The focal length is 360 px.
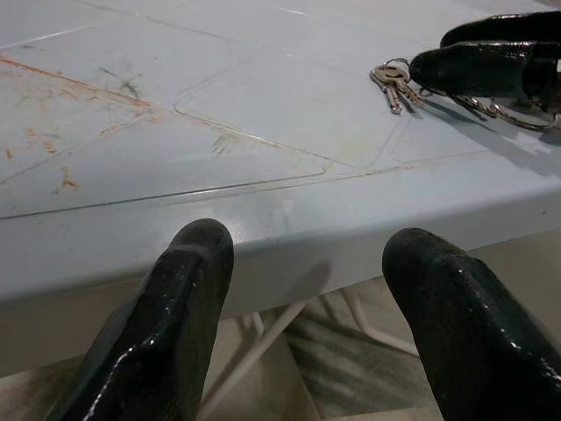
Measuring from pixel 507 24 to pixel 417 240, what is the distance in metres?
0.21

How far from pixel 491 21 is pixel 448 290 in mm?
231

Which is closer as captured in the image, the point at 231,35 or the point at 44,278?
the point at 44,278

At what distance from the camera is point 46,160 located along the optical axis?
5.56 inches

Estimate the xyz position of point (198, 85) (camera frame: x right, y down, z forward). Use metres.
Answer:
(-0.045, -0.067, 0.195)

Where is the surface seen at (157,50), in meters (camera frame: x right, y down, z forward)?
(-0.078, -0.099, 0.223)

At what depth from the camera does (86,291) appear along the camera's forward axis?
109 millimetres

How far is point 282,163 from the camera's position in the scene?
15.7cm

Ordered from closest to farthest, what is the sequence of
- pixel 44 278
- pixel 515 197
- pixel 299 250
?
pixel 44 278 → pixel 299 250 → pixel 515 197

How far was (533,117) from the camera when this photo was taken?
0.746 feet

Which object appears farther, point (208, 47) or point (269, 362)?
point (269, 362)

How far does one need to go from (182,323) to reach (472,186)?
0.512 ft

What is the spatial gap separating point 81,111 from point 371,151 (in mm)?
138

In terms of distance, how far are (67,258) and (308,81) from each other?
0.540 feet

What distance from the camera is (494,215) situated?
0.565ft

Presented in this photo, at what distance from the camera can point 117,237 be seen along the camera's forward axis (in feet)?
0.39

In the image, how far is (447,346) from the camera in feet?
0.23

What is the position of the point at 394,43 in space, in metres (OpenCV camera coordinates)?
(0.094, -0.137, 0.294)

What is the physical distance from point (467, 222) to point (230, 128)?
0.12 meters

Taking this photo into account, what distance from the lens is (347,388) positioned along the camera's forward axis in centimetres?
83.4

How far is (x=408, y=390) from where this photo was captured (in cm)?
84.4

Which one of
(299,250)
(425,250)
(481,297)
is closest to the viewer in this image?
(481,297)

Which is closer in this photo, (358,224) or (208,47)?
(358,224)
